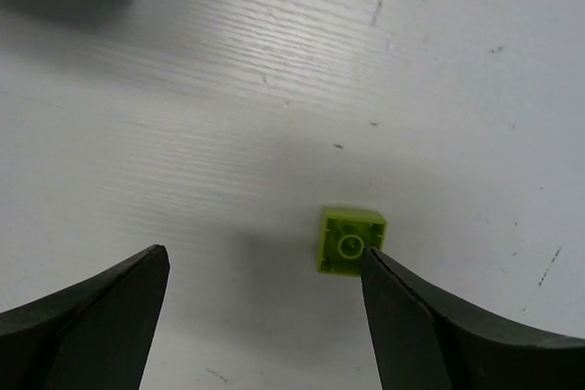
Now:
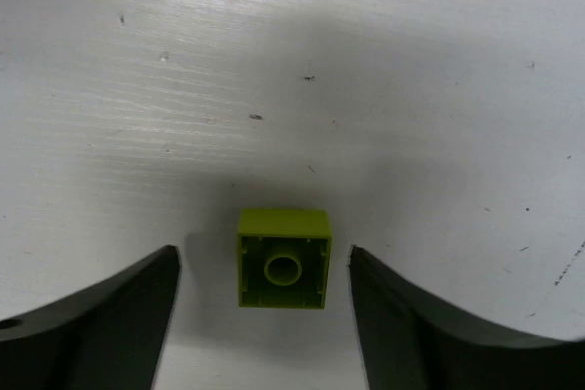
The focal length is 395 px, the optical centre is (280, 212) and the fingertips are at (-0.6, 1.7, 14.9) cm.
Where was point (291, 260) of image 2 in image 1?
[357, 240]
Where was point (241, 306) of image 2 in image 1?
[319, 271]
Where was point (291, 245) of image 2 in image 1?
[358, 229]
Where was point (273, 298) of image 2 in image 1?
[341, 267]
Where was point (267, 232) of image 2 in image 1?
[345, 217]
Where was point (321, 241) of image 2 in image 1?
[379, 226]
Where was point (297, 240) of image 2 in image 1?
[363, 225]
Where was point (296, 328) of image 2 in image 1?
[338, 318]
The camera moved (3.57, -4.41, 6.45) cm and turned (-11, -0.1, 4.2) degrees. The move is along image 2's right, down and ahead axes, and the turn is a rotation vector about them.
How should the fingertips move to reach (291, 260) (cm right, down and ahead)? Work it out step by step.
Match in image 1: (357, 240)
Lens distortion: small
Without the rotation = (357, 240) rotated by (11, 0.1, -4.2) degrees = (357, 158)
Shift in y = 158 − 260 = -102 px
Pixels from centre = 158 − 212 = -54 px
Depth = (focal length × move down − pixels from centre × move ahead) / shift = (395 × (-4.41) − (-54) × 6.45) / (-102) = (-1741.95 − (-348.3)) / (-102) = -1393.65 / (-102) = 13.7 cm
Right of the camera = (x − centre x) × depth / focal length = (291 − 280) × 13.7 / 395 = 0.4 cm
Down from the camera = (y − centre y) × depth / focal length = (260 − 212) × 13.7 / 395 = 1.7 cm
From the fingertips = (right, down, depth) − fingertips = (0.4, 1.7, 13.7) − (-0.6, 1.7, 14.9) = (1.0, 0.0, -1.2) cm
Between the fingers? maybe
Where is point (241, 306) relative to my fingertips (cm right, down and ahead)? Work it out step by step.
Match in image 1: (319, 271)
Lens distortion: small
Without the rotation = (319, 271) rotated by (11, 0.1, -4.2) degrees = (321, 192)
Shift in y = 192 − 306 = -114 px
Pixels from centre = 192 − 212 = -20 px
Depth = (focal length × move down − pixels from centre × move ahead) / shift = (395 × (-4.41) − (-20) × 6.45) / (-114) = (-1741.95 − (-129)) / (-114) = -1612.95 / (-114) = 14.1 cm
Right of the camera = (x − centre x) × depth / focal length = (241 − 280) × 14.1 / 395 = -1.4 cm
Down from the camera = (y − centre y) × depth / focal length = (306 − 212) × 14.1 / 395 = 3.4 cm
From the fingertips = (right, down, depth) − fingertips = (-1.4, 3.4, 14.1) − (-0.6, 1.7, 14.9) = (-0.8, 1.7, -0.8) cm
Between the fingers? yes
